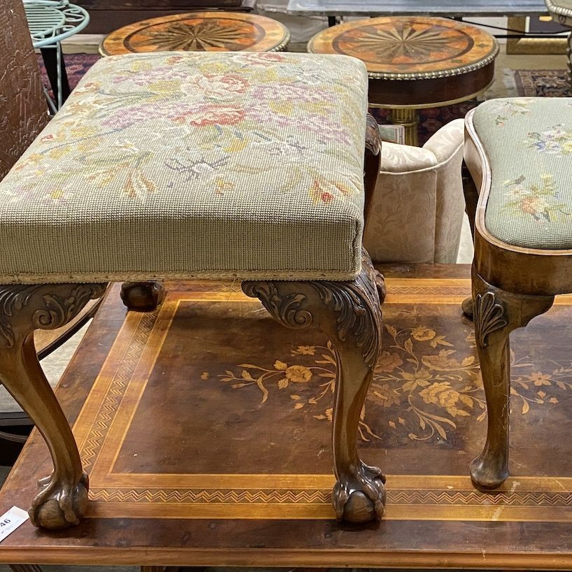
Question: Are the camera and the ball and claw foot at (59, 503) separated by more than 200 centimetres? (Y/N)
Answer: N

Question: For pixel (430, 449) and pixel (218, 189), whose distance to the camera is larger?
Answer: pixel (430, 449)

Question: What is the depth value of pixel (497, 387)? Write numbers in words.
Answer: one hundred forty-five centimetres

